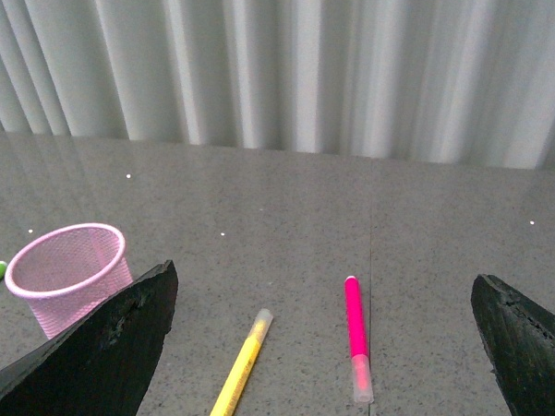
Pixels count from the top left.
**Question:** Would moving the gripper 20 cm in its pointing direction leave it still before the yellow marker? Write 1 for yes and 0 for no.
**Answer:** 0

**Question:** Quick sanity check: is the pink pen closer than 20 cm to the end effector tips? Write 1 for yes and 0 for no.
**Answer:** 0

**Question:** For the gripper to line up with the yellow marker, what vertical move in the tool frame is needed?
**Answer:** down: 21.0 cm

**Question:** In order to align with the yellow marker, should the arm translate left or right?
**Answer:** left

